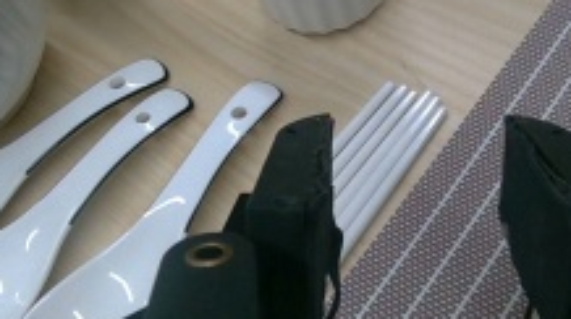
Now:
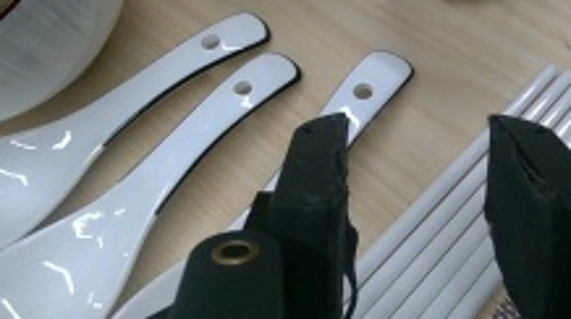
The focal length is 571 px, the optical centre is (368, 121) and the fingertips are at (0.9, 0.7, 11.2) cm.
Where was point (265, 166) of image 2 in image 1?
[162, 179]
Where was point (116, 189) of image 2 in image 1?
[37, 206]
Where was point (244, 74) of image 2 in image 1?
[145, 106]
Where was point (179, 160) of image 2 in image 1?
[90, 179]
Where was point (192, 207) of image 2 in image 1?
[101, 216]
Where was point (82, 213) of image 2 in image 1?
[9, 228]
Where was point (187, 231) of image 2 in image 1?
[97, 236]
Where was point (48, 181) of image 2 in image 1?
out of view
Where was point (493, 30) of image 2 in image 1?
[347, 58]
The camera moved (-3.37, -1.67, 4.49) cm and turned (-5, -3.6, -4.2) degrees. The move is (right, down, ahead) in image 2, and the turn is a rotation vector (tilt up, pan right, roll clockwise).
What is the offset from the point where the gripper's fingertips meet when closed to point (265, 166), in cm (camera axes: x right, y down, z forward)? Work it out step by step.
In image 1: (162, 179)
Lens distortion: small
With the camera's turn undone = (162, 179) rotated by (5, 3.6, 4.2) degrees = (201, 115)
Shift in x = 201 - 265 = -64 px
Pixels from centre = 201 - 368 = -167 px
Depth = (focal length * move right - pixels from centre * move ahead) / shift = (571 * (-3.37) - (-167) * 4.49) / (-64) = (-1924.27 - (-749.83)) / (-64) = -1174.44 / (-64) = 18.4 cm
Right of the camera = (x - centre x) * depth / focal length = (265 - 368) * 18.4 / 571 = -3.3 cm
Down from the camera = (y - centre y) * depth / focal length = (166 - 121) * 18.4 / 571 = 1.5 cm
Offset = (right, down, depth) - fingertips = (-3.3, 1.5, 18.4) - (0.9, 0.7, 11.2) = (-4.2, 0.8, 7.2) cm
Would closing now pinch that exact spot? no
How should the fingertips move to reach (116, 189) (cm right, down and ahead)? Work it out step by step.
In image 1: (37, 206)
Lens distortion: small
With the camera's turn undone = (37, 206) rotated by (5, 3.6, 4.2) degrees = (82, 132)
Shift in y = 132 - 189 = -57 px
Pixels from centre = 132 - 121 = 11 px
Depth = (focal length * move down - pixels from centre * move ahead) / shift = (571 * (-1.67) - 11 * 4.49) / (-57) = (-953.57 - 49.39) / (-57) = -1002.96 / (-57) = 17.6 cm
Right of the camera = (x - centre x) * depth / focal length = (116 - 368) * 17.6 / 571 = -7.8 cm
Down from the camera = (y - centre y) * depth / focal length = (189 - 121) * 17.6 / 571 = 2.1 cm
Offset = (right, down, depth) - fingertips = (-7.8, 2.1, 17.6) - (0.9, 0.7, 11.2) = (-8.7, 1.4, 6.4) cm
Would closing now pinch that exact spot? no
